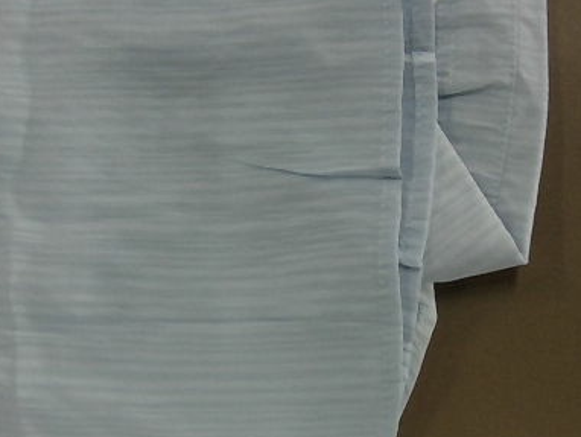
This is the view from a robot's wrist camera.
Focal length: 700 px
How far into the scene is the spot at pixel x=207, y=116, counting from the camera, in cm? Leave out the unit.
28.4
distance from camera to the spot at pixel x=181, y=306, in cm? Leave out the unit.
27.9
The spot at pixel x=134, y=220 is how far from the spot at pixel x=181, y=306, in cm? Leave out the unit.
3.9
